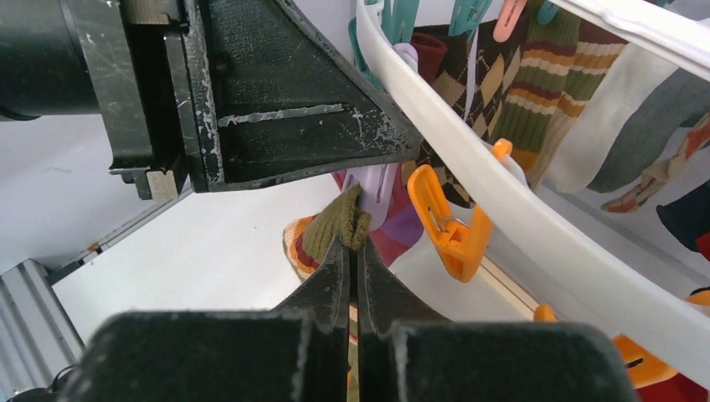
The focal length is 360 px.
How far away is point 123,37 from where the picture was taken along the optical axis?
8.2 cm

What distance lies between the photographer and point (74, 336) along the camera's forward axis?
0.50 m

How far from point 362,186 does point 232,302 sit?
448mm

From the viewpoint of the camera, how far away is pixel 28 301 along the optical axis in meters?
0.53

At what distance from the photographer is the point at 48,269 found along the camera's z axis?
1.920 ft

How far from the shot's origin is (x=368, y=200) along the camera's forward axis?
0.515ft

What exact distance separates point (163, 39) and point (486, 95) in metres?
0.31

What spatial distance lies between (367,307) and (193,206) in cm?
61.2

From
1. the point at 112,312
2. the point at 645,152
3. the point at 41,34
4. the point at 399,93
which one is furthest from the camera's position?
the point at 112,312

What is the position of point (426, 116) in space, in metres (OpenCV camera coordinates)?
(0.023, -0.029, 0.123)

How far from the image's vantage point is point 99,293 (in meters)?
0.54

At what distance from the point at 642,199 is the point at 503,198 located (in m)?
0.48

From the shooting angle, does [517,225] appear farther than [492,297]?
No

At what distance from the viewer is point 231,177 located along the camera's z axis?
0.12 m

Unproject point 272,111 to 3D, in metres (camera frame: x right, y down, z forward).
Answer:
(-0.028, -0.029, 0.118)

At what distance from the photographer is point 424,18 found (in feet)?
0.86

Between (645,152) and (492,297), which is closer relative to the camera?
(645,152)
